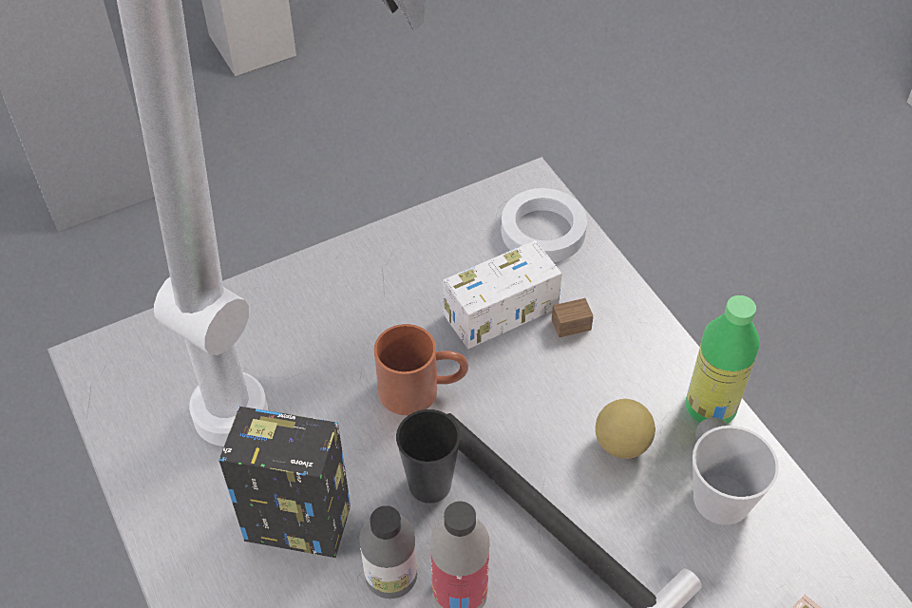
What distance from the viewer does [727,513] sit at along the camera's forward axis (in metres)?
1.22

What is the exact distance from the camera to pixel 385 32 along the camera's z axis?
303.7 cm

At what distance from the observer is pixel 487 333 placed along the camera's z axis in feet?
4.59

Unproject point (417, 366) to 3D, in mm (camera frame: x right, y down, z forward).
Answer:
(-46, 74, 1377)

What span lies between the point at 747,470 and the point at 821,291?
132.6 centimetres

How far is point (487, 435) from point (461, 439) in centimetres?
4.3

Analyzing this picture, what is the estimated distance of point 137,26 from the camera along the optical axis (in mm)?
908

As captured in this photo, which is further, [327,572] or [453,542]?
[327,572]

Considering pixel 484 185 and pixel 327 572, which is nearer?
pixel 327 572

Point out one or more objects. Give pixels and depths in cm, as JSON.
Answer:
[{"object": "block", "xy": [572, 317], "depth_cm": 139.5}, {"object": "box", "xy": [287, 481], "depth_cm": 111.6}]

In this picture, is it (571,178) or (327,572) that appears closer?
(327,572)

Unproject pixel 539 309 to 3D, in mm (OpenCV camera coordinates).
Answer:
(102, 6, 1419)

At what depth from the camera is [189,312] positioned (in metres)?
1.15

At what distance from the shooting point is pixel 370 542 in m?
1.14

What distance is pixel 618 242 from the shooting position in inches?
101.39

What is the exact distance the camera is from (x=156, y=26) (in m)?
0.91

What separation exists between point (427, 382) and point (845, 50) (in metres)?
2.11

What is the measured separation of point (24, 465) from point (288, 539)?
120.1 centimetres
